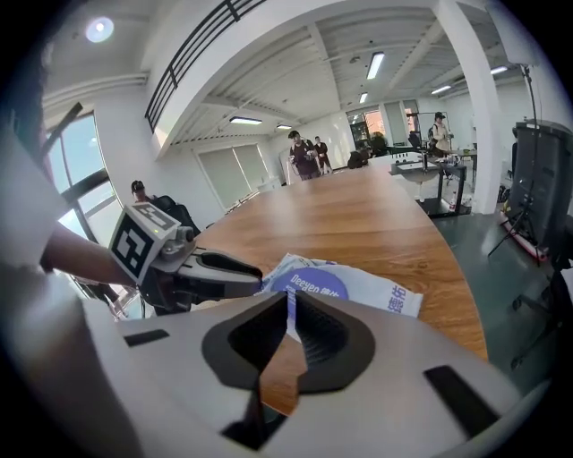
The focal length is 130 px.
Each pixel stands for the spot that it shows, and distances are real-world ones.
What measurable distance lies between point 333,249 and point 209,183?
15.849ft

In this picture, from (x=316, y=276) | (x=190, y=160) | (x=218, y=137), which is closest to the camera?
(x=316, y=276)

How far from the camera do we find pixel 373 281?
140mm

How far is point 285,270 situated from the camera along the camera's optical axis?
0.233 m

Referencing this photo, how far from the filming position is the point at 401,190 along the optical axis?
360 millimetres

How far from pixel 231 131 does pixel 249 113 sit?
134.8 centimetres

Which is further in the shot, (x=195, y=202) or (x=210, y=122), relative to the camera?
(x=195, y=202)

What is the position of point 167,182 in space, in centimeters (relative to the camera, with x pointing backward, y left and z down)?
(-284.7, 320.3, -115.4)

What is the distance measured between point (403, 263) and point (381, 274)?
0.042 m

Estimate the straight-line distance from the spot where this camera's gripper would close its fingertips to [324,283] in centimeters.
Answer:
8.7

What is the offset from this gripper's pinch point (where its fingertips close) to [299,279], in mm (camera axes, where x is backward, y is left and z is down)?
(-86, -25, 27)

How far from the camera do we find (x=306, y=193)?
0.667 metres

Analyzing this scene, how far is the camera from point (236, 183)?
16.898 ft

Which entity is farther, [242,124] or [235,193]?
[235,193]

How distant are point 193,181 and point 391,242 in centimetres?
473.4

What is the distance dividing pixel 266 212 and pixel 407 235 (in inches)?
21.43

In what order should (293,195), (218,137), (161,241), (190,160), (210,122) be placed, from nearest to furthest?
(161,241) → (293,195) → (210,122) → (190,160) → (218,137)

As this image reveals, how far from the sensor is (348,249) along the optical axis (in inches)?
10.03

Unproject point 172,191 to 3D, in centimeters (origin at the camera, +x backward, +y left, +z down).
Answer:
(-297.3, 312.1, -92.5)

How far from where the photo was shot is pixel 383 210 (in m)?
0.312

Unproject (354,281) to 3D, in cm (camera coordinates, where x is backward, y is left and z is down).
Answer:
(-15.2, -8.3, 6.9)

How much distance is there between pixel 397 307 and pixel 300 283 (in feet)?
0.415

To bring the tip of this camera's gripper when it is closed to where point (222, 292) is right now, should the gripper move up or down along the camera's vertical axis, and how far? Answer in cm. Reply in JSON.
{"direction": "down", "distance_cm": 2.9}

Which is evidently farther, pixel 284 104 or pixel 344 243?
pixel 284 104

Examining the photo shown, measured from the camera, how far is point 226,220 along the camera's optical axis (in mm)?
797

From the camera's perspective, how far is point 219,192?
4.465m

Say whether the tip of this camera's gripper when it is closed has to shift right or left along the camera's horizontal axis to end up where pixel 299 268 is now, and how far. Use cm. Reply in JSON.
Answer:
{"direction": "right", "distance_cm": 2.6}
